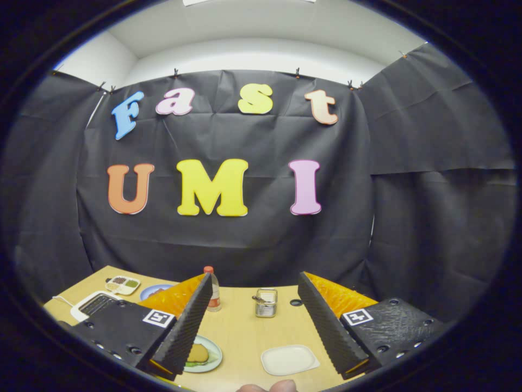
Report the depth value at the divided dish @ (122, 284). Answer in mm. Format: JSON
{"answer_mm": 510}
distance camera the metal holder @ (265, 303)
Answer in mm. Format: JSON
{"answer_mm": 515}
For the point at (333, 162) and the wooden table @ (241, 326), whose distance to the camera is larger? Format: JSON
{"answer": "point at (333, 162)"}
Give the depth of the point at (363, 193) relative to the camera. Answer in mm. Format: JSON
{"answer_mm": 858}
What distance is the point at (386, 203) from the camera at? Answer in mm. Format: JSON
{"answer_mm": 760}
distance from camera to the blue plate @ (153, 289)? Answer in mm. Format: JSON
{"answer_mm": 550}
